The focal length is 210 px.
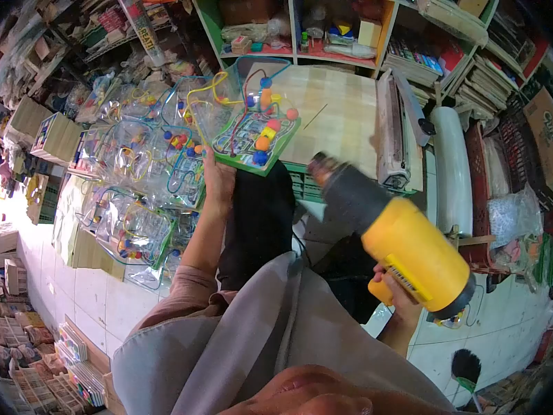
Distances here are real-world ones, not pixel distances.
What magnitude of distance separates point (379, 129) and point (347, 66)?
0.30m

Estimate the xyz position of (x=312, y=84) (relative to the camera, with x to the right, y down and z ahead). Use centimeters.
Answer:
(12.6, -41.2, 62.4)

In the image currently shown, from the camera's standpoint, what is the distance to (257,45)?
618 millimetres

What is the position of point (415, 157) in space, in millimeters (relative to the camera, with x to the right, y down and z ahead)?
(402, -143, 506)

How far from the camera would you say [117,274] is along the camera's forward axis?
2.866 ft

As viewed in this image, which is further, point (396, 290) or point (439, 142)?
point (439, 142)

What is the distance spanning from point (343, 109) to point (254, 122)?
0.927 ft

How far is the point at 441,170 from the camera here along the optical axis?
56.1 cm

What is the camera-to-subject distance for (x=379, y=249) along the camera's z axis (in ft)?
0.63

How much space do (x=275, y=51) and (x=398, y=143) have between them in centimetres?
52.9

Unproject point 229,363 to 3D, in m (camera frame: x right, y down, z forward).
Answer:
(-0.038, 0.130, 0.139)

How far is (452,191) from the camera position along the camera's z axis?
1.693 ft

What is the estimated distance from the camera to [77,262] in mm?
737

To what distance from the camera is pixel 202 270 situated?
15.92 inches

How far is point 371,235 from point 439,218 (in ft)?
1.79

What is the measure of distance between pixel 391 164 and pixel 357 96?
29.0 centimetres

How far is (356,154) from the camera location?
558mm

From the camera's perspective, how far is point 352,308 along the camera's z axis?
1.469 feet

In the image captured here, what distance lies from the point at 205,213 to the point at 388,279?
362 mm
